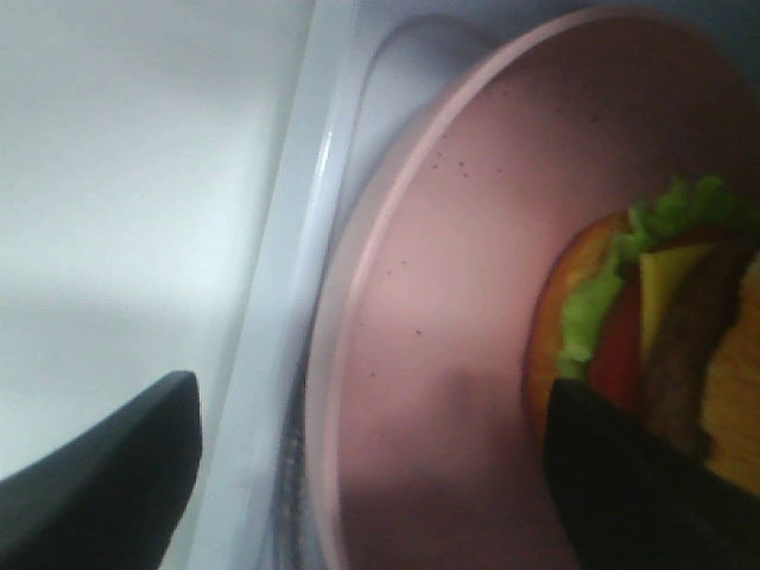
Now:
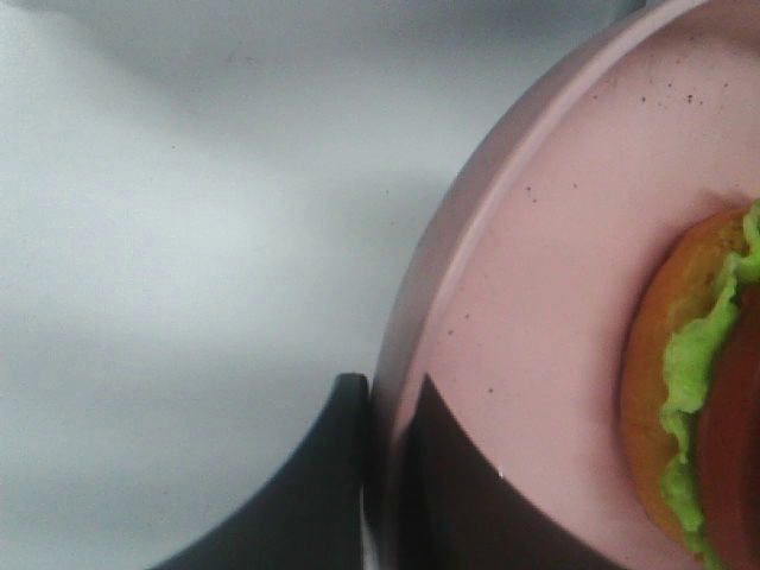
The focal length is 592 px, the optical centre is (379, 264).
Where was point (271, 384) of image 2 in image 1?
out of view
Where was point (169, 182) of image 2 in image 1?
out of view
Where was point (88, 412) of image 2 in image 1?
out of view
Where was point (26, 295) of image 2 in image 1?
out of view
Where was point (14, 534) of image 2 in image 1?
out of view
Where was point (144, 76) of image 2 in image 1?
out of view
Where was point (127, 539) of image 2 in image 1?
out of view
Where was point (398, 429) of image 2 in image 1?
on the gripper
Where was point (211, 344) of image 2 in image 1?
out of view
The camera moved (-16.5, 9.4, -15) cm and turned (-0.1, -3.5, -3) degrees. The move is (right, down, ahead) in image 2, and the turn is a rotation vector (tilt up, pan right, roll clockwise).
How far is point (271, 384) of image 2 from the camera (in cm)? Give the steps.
In image 1: out of view, so can't triangulate
Depth by eye ≈ 28.1 cm
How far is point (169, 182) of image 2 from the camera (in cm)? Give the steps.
In image 1: out of view, so can't triangulate
Depth by eye ≈ 24.9 cm
